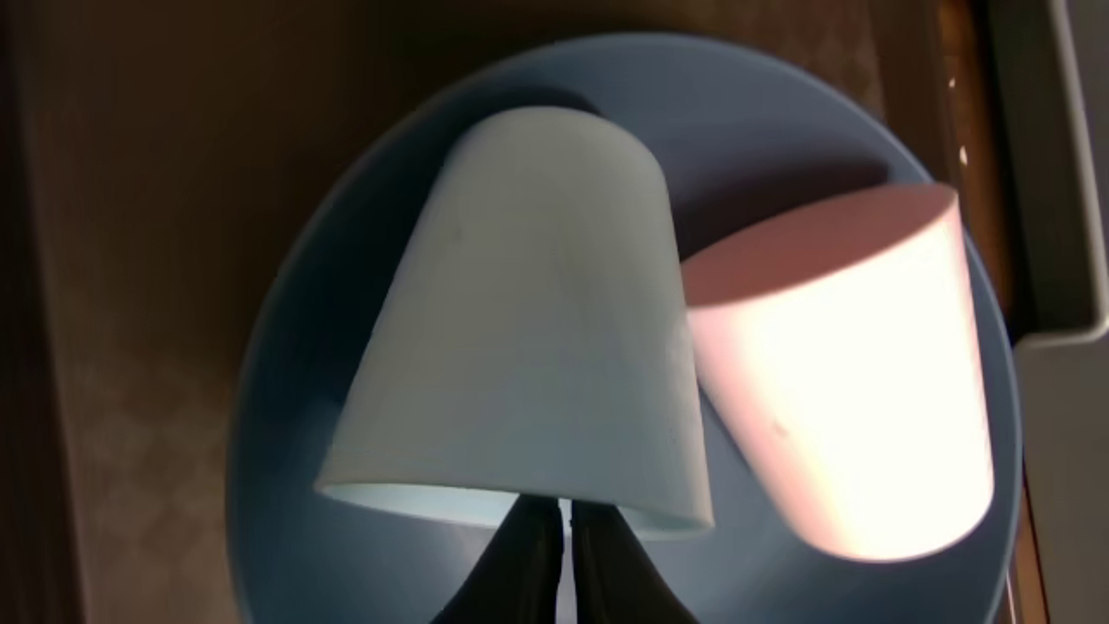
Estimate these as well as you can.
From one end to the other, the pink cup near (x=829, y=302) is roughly 0.093m.
